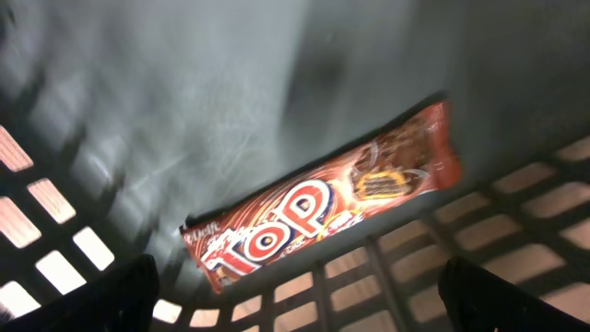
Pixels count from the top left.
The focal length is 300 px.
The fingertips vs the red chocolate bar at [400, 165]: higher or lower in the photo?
The fingertips are lower in the photo.
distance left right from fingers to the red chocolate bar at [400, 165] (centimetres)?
Approximately 5.8 cm right.
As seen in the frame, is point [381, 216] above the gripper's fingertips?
Yes.
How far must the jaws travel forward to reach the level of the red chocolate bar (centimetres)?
Looks like 7.9 cm.
